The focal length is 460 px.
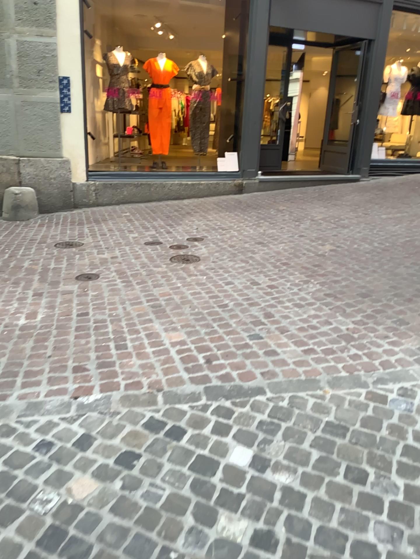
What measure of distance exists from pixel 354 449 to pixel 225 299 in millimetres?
1645

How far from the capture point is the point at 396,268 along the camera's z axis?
3938 mm

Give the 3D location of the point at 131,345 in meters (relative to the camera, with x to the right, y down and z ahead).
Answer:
(-0.45, 0.42, 2.70)

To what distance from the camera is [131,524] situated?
60.9 inches

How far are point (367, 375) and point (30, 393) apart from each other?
168cm

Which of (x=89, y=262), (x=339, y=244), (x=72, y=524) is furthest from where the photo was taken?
(x=339, y=244)

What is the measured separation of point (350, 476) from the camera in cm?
174

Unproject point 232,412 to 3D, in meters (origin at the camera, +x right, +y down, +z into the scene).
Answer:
(0.10, 0.63, 2.08)

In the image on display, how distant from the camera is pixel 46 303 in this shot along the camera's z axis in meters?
3.32

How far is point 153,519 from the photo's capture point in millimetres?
1562

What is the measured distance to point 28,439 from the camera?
1911 mm

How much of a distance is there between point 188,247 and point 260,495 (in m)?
3.26

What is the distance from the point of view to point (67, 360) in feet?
8.27

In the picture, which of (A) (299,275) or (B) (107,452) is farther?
(A) (299,275)

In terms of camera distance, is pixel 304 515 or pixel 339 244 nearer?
pixel 304 515

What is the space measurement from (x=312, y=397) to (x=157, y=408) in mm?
733

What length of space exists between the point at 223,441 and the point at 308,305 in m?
1.53

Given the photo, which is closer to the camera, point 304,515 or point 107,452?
point 304,515

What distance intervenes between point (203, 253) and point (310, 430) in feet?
8.82

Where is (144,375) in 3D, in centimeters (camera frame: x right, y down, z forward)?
(-33, 53, 238)

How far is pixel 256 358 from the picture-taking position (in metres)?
2.55

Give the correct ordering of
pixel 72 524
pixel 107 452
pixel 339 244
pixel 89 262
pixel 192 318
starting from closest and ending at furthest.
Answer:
pixel 72 524, pixel 107 452, pixel 192 318, pixel 89 262, pixel 339 244

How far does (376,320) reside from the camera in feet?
9.78
